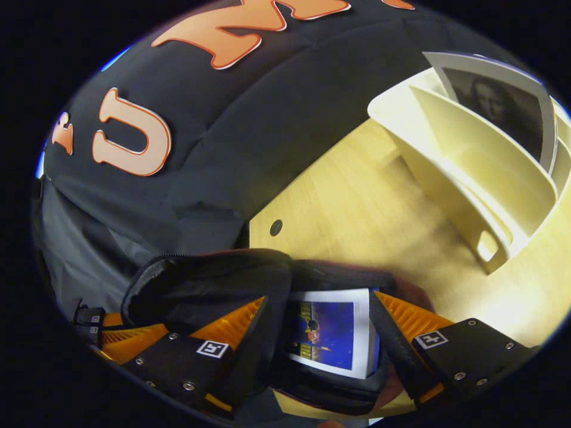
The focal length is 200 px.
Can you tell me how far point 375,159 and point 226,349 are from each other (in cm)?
44.1

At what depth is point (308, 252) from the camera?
0.395 m

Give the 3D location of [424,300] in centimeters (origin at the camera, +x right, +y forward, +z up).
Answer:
(18.0, 17.9, -13.1)

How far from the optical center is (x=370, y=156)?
39.3 centimetres

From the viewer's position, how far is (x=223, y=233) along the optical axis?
66.9 centimetres

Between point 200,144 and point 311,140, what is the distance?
0.288 m

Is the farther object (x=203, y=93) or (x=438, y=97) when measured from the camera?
(x=203, y=93)

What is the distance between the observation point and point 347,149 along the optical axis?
1.541 feet

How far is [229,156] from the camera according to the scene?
46.2 cm

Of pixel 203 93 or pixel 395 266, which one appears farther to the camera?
pixel 203 93

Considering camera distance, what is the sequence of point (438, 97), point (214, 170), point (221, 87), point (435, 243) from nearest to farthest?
1. point (438, 97)
2. point (435, 243)
3. point (221, 87)
4. point (214, 170)

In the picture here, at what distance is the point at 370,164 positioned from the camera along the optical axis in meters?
0.379

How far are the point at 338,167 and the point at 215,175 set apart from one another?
333 mm

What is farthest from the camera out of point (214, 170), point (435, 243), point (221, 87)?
point (214, 170)

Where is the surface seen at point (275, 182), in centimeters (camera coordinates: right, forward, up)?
(-3.3, 56.8, 10.8)

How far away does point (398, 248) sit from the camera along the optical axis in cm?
24.9

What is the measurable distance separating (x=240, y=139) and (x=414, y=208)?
409 mm

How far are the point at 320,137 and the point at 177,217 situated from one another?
1.872ft

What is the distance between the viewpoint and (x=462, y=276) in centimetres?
15.2

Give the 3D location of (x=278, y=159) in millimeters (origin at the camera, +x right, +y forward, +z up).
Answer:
(-23, 498, 168)

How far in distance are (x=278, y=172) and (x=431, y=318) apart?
522 mm

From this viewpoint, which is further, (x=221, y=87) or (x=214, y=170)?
(x=214, y=170)

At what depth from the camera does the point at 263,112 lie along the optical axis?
0.376m
